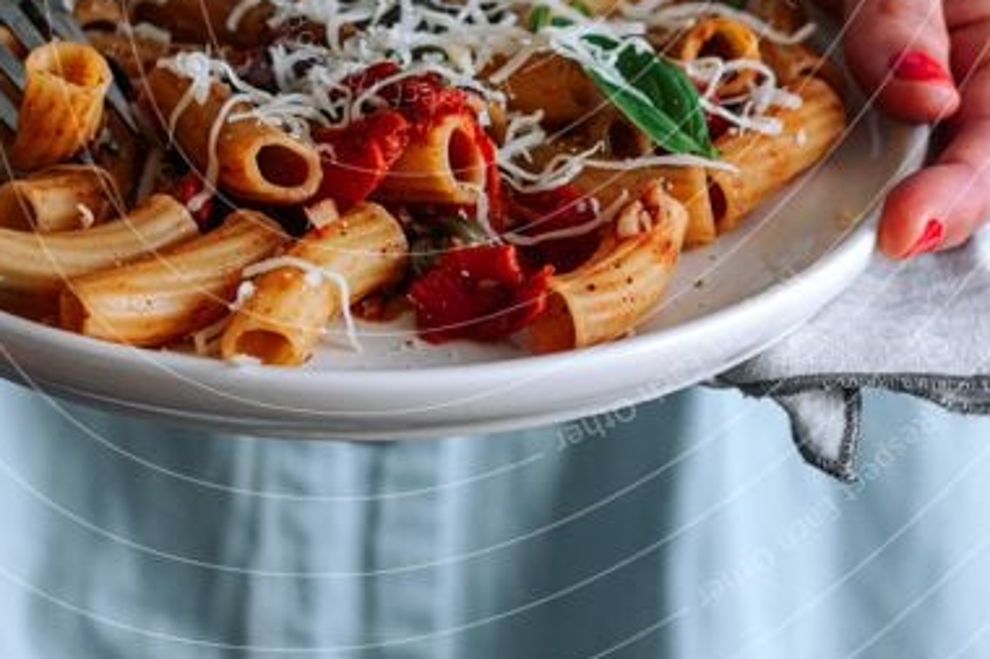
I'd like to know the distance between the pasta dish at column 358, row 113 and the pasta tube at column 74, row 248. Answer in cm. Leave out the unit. 7.5
